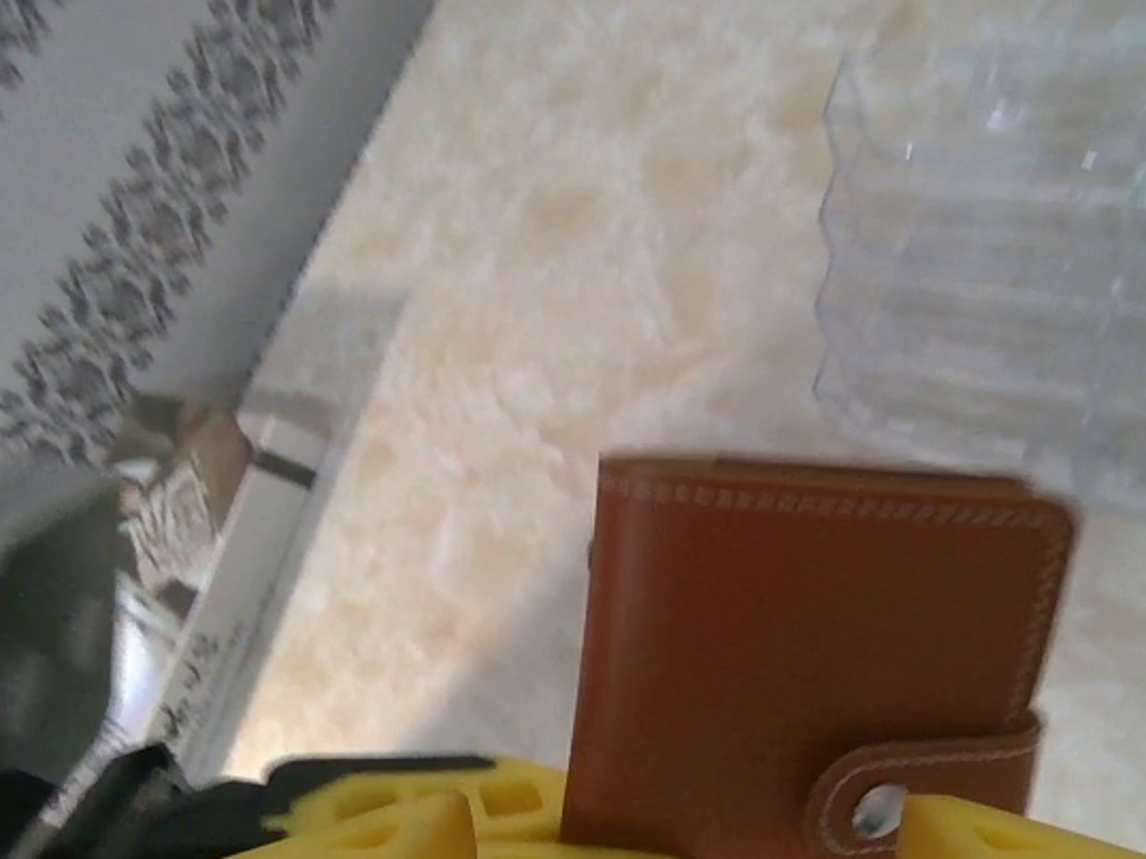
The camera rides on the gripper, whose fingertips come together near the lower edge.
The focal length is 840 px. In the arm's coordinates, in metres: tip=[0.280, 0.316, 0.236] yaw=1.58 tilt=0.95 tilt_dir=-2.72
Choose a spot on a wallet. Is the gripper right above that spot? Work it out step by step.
Wallet: at (816, 640)
Going straight down, the gripper lands at: (834, 843)
Offset right in the picture ≈ 0.005 m, after correcting for the viewing angle (in raw pixels, the point is left of the landing spot)
Offset up in the picture ≈ 0.029 m
Picture right, in the arm's axes = (cos(yaw), sin(yaw)) = (cos(1.58), sin(1.58)) = (-0.009, 1.000)
Picture up, in the arm's axes = (-sin(yaw), cos(yaw)) = (-1.000, -0.009)
Move = offset right × picture right + offset up × picture up = 0.005 × (-0.009, 1.000) + 0.029 × (-1.000, -0.009) = (-0.029, 0.005) m
New position = tip + move = (0.280, 0.316) + (-0.029, 0.005) = (0.251, 0.321) m
Distance to move = √((-0.029)² + 0.005²) = 0.029 m
Lined up (within 0.02 m)? 0.029 ≥ 0.02, so no
